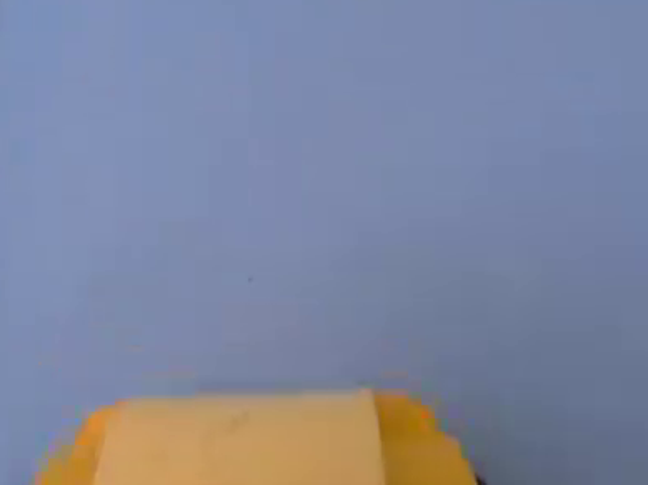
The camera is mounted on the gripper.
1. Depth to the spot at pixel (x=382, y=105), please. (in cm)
The depth is 14.0 cm.
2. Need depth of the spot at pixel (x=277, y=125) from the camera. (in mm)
Roughly 138 mm from the viewpoint.
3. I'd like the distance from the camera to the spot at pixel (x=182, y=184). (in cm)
I'd say 13.2 cm.
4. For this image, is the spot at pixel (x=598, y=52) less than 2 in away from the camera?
no
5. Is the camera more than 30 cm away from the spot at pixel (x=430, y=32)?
no
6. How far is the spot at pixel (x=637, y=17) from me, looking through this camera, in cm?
Its depth is about 15.0 cm.
